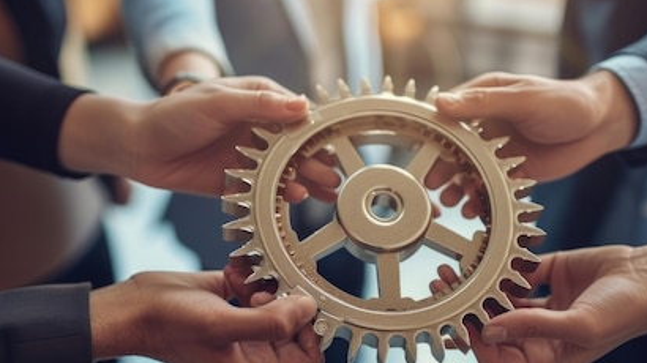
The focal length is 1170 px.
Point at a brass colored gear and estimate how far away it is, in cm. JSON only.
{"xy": [387, 220], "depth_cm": 83.6}
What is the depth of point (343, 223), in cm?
82.9
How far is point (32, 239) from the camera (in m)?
1.029
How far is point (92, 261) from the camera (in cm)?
107.5
